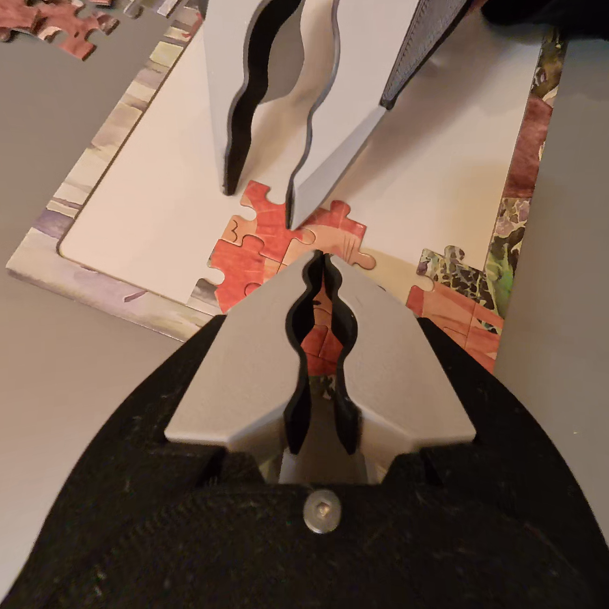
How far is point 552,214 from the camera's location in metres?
0.165

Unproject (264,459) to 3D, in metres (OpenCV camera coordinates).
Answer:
(-0.008, 0.033, 0.074)

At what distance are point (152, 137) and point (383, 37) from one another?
12.0 cm

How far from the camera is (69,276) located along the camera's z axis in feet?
0.495

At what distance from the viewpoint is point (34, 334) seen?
0.479ft

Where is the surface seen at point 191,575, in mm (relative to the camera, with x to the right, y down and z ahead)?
(-15, 36, 47)

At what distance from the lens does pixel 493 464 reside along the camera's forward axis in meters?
0.059

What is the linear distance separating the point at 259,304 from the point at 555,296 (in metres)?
0.152

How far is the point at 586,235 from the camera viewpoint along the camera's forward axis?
6.42 inches

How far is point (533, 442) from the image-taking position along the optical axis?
62mm

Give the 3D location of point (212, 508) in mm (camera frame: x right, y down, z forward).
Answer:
(-14, 31, 53)

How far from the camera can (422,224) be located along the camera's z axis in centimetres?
16.1

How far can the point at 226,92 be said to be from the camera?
125 millimetres

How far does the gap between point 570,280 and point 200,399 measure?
0.184 metres

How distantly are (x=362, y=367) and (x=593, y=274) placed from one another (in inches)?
6.38

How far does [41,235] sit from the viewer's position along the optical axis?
15.4cm
